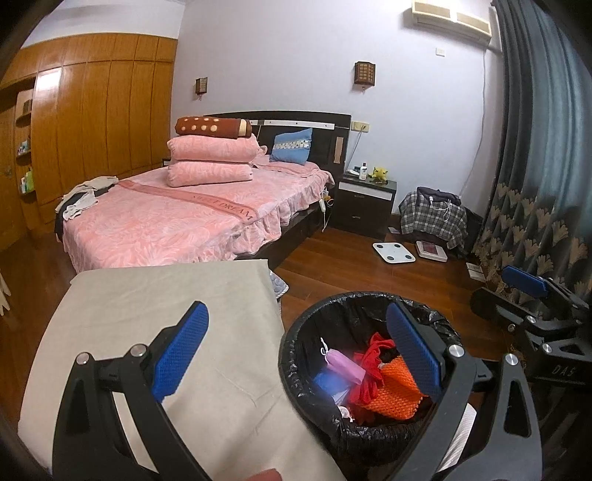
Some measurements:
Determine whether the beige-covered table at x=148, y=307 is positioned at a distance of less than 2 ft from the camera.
yes
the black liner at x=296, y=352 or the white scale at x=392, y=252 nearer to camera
The black liner is nearer the lens.
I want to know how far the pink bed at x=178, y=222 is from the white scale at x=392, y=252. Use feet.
5 ft or so.
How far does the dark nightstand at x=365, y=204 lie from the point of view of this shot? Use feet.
Depth: 6 ft.
